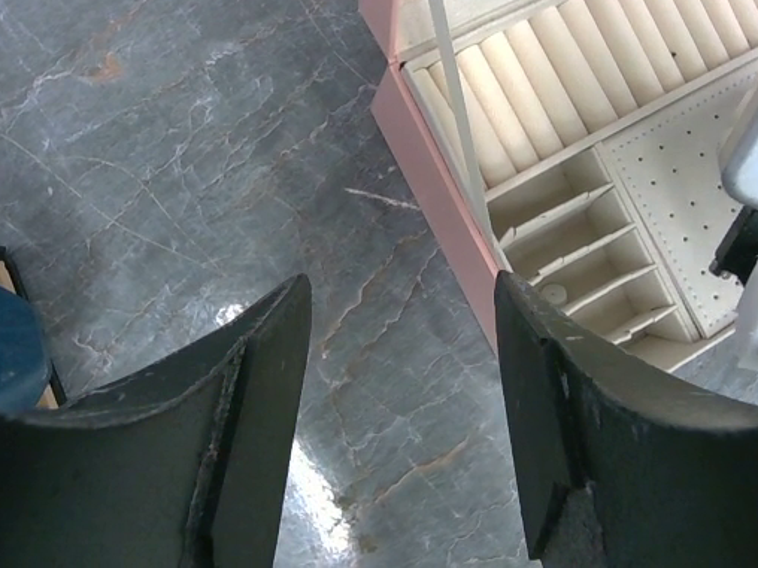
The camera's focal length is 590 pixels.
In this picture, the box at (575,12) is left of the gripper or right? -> Right, no doubt.
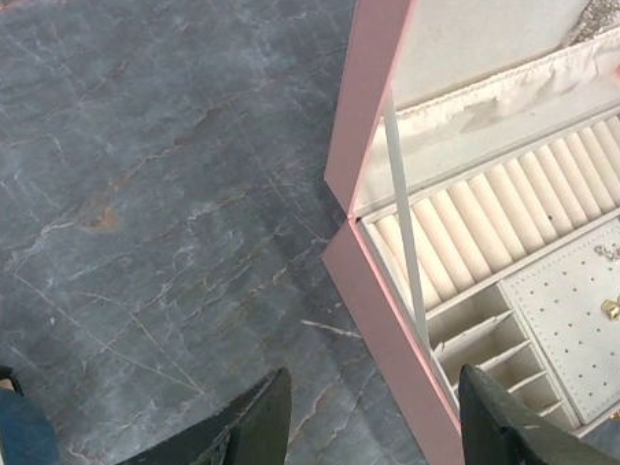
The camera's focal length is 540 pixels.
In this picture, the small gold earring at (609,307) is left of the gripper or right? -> Right, no doubt.
